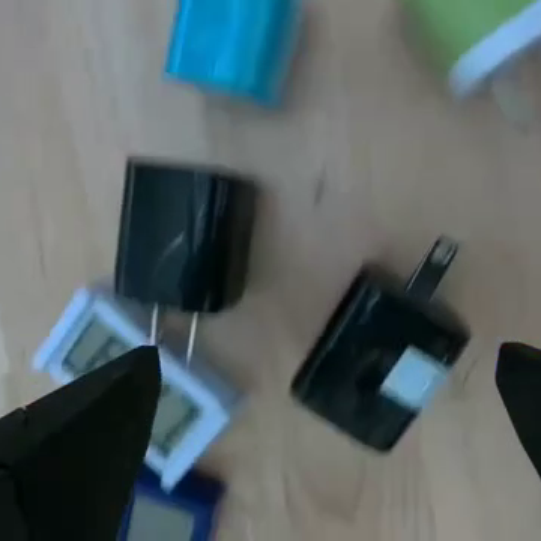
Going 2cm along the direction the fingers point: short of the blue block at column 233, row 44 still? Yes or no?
yes
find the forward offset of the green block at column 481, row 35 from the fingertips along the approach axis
roughly 1.1in
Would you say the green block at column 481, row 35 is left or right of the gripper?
right
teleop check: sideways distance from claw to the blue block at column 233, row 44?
0.9in to the left
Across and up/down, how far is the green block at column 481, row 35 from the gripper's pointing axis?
1.4in to the right, then 2.7in up
